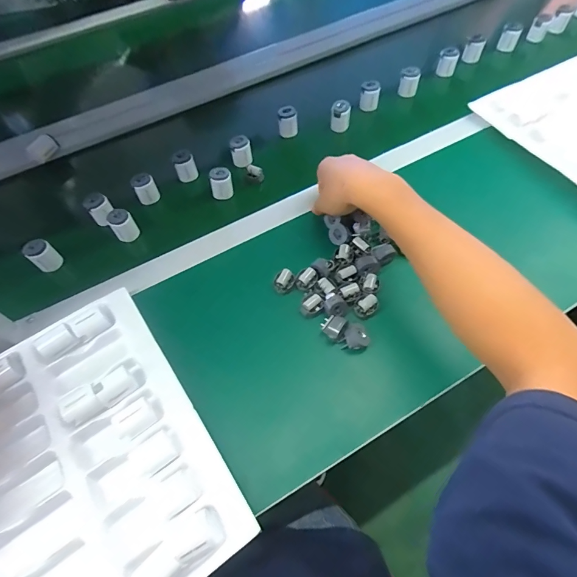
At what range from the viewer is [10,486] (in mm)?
362

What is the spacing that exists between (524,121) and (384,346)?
1.396 ft

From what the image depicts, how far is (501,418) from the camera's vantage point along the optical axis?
0.851 ft

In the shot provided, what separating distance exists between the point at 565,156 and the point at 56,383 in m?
0.746

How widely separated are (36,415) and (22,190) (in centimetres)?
45.7

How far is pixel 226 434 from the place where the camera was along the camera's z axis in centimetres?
58.5

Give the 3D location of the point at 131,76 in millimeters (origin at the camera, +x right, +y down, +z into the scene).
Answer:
(-432, -585, 1034)

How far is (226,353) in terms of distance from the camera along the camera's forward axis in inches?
22.53

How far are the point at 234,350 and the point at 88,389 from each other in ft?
0.726

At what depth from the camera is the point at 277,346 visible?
588mm

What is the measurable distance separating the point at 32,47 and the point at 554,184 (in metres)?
1.019

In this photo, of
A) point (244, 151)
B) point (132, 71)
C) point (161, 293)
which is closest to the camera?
point (161, 293)

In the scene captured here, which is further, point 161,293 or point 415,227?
point 161,293

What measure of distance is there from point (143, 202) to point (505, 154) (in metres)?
0.558

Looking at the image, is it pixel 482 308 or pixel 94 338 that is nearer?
pixel 482 308

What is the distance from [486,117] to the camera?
0.610m

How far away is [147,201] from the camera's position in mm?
573

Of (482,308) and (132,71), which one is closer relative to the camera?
(482,308)

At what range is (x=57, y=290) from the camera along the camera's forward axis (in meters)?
0.558

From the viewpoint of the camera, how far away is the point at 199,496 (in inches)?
13.94

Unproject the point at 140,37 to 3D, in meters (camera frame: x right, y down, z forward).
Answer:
(-0.377, -0.639, 0.954)

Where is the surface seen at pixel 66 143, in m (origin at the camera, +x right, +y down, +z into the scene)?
(-0.376, -0.245, 0.636)

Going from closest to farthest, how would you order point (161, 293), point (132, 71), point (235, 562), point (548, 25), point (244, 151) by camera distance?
point (235, 562)
point (161, 293)
point (244, 151)
point (548, 25)
point (132, 71)
